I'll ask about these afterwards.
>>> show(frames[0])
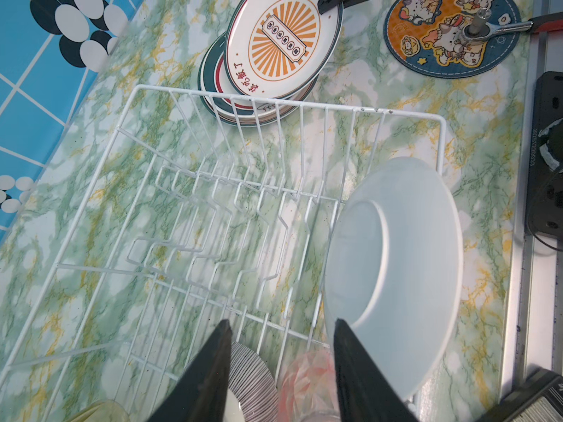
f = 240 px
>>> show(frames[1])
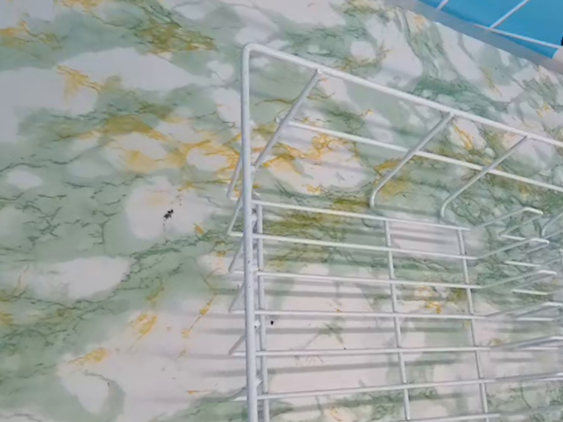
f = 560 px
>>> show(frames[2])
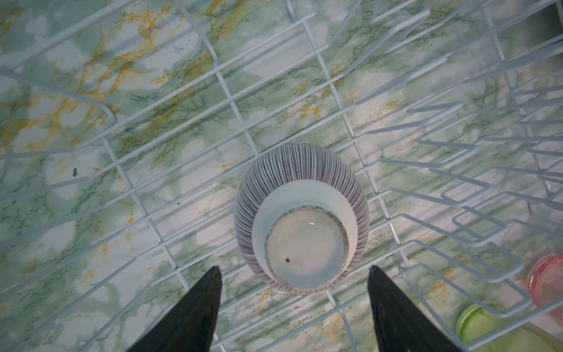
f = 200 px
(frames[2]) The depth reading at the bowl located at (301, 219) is 113 mm.
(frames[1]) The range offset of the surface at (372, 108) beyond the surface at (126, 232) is 136 mm.
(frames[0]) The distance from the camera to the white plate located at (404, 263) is 148 mm.
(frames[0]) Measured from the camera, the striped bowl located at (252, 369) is 244 mm away.
